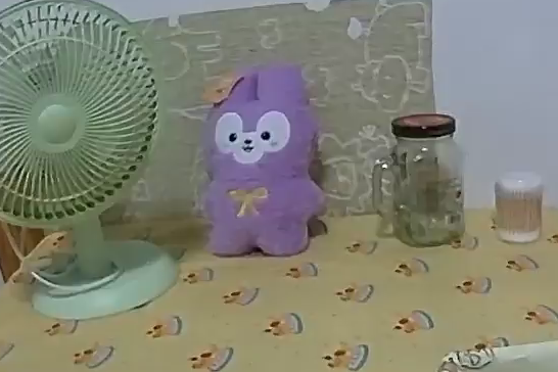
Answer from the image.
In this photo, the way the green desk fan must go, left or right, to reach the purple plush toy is right.
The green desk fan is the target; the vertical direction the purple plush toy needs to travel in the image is up.
